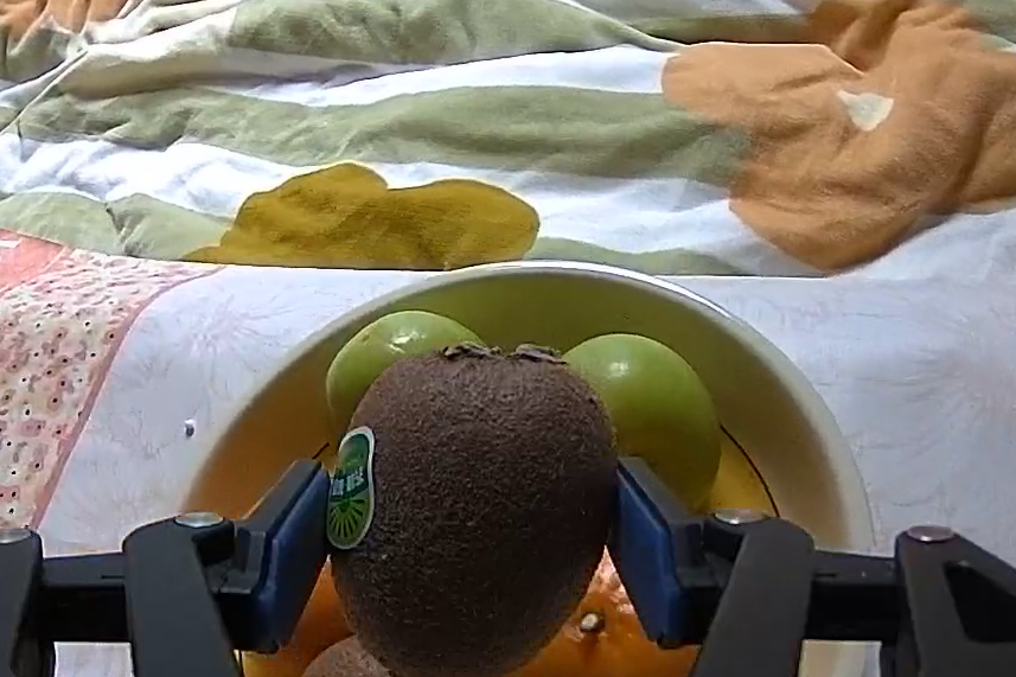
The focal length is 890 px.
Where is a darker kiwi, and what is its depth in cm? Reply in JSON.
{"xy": [478, 554], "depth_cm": 11.8}
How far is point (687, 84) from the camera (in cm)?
59.4
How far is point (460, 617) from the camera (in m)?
0.119
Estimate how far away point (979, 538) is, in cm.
21.0
